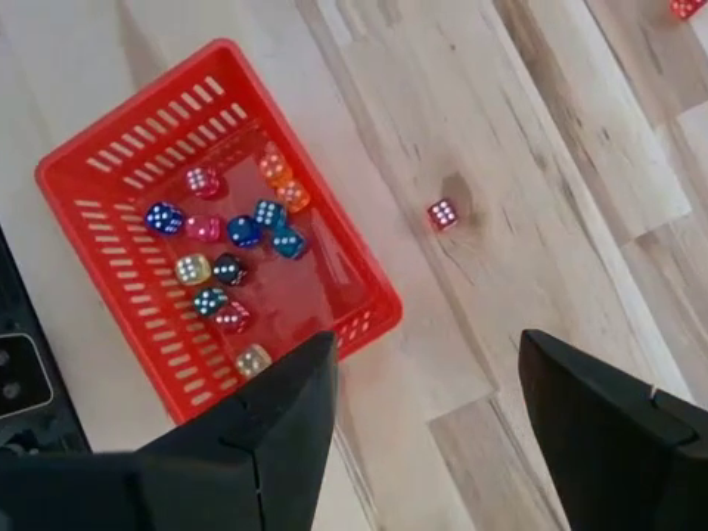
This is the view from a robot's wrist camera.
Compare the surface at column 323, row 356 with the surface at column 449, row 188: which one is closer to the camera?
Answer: The surface at column 323, row 356.
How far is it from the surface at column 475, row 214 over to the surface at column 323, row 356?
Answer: About 187 mm.
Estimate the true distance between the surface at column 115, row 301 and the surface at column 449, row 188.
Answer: About 174 mm.
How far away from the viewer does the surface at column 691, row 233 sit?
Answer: About 239 mm.
